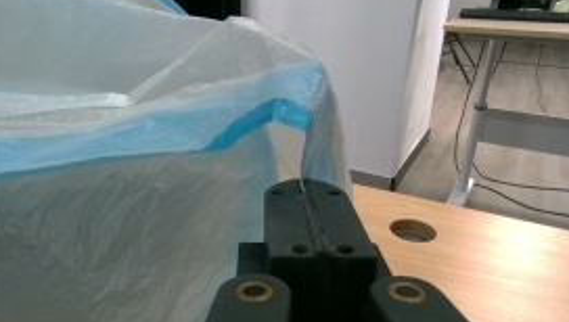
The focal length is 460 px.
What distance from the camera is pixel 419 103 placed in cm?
214.9

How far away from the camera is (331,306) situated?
0.08 metres

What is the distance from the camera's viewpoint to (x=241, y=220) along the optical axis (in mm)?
145

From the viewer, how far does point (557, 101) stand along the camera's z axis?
3.32 meters

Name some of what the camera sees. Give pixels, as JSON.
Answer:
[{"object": "film", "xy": [80, 193]}]

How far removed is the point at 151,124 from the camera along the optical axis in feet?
0.40

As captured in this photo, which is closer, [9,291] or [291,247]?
[291,247]

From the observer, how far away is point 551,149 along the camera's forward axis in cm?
175.8

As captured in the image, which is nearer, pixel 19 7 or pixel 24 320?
pixel 24 320

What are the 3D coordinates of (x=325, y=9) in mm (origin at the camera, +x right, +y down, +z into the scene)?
(158, -597, 1850)

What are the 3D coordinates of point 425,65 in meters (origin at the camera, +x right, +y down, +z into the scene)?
(0.622, -0.418, 2.077)

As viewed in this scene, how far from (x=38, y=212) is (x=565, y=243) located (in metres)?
0.52

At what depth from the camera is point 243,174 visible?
142 mm

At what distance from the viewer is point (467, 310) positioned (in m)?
0.39

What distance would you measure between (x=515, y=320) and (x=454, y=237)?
0.427 feet

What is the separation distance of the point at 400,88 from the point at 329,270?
186.9cm

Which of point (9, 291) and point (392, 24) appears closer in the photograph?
point (9, 291)

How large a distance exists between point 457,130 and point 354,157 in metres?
1.02
